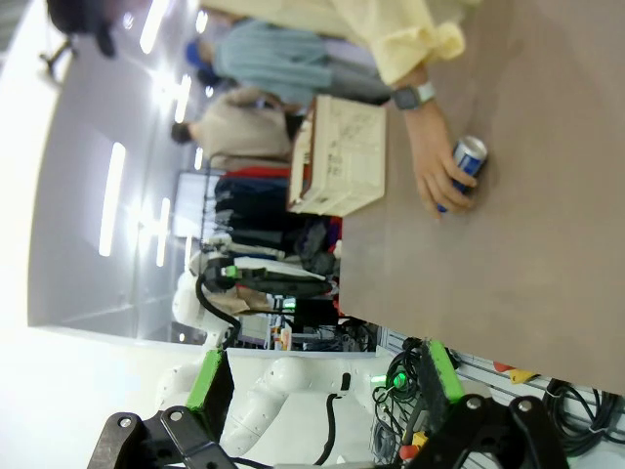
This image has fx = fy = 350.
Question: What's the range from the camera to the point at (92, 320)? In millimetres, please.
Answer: 2629 mm

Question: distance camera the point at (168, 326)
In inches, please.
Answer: 172.3 in

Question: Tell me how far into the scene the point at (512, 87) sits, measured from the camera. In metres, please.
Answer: 0.425 m

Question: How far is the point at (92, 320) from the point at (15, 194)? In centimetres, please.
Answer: 147.0 cm

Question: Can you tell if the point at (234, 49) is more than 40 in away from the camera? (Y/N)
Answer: Y

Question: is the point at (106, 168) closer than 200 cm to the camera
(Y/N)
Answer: N

